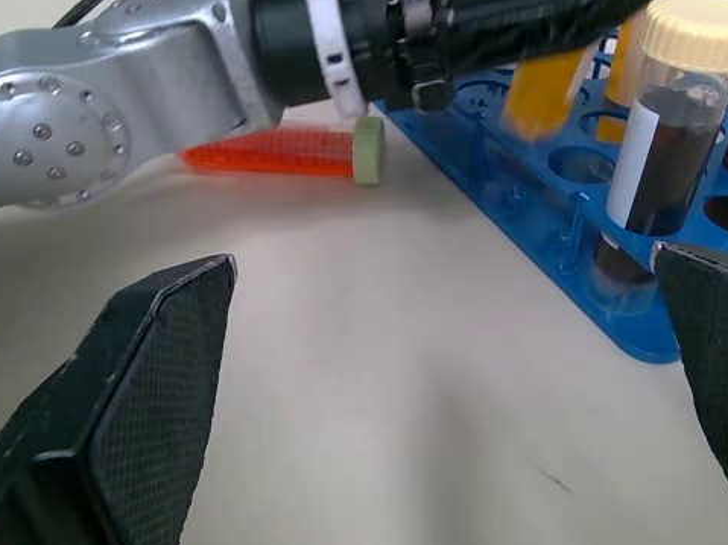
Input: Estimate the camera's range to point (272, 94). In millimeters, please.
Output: 223 mm
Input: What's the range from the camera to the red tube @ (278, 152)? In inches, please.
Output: 12 in
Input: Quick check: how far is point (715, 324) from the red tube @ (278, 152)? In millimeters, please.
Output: 250 mm
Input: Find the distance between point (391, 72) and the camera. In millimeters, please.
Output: 209 mm
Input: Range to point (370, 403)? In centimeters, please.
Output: 21 cm
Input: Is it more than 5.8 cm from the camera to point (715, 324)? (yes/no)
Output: yes
